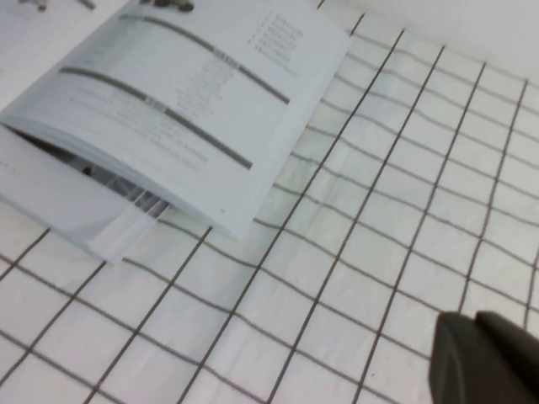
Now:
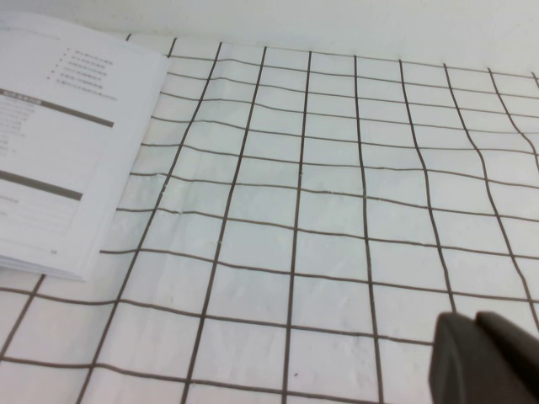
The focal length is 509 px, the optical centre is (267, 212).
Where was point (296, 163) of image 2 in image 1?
[431, 185]
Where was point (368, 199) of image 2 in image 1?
[483, 241]
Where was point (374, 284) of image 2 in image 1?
hidden
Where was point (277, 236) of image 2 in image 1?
[393, 251]
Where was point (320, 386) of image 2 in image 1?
[388, 390]
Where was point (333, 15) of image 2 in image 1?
[522, 37]
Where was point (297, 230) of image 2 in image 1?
[411, 251]
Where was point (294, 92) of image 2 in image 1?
[454, 106]
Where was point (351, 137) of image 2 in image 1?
[491, 172]
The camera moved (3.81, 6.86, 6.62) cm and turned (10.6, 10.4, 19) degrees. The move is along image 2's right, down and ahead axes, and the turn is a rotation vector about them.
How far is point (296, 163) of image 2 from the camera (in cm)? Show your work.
In image 1: (431, 185)
Lens distortion: small
Corrected for the turn = (431, 185) rotated by (-10.6, -10.4, -19) degrees = (333, 242)
Parallax in y = 242 - 163 = 79 px
Pixels from centre = 242 - 212 = 30 px
Depth = (focal length * move down - pixels from centre * move ahead) / parallax = (509 * 6.86 - 30 * 6.62) / 79 = (3491.74 - 198.6) / 79 = 3293.14 / 79 = 41.7 cm
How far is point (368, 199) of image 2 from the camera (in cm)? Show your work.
In image 1: (483, 241)
Lens distortion: small
Corrected for the turn = (483, 241) rotated by (-10.6, -10.4, -19) degrees = (397, 277)
Parallax in y = 277 - 199 = 78 px
Pixels from centre = 277 - 212 = 65 px
Depth = (focal length * move down - pixels from centre * move ahead) / parallax = (509 * 6.86 - 65 * 6.62) / 78 = (3491.74 - 430.3) / 78 = 3061.44 / 78 = 39.2 cm
